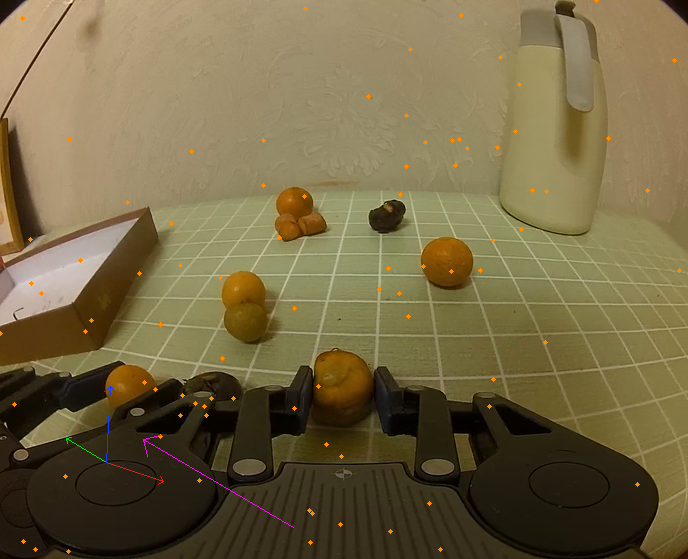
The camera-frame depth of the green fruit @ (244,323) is 19 cm.
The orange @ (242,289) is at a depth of 21 cm.
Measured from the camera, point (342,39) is 32 cm away.
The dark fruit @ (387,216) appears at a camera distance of 31 cm.
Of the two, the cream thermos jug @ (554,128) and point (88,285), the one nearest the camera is point (88,285).
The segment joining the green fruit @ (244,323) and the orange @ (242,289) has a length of 3 cm.
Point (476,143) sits 39 cm from the camera.
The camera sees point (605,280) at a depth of 23 cm.
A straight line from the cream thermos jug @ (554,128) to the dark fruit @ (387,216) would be 21 cm long.
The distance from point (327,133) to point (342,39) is 14 cm.
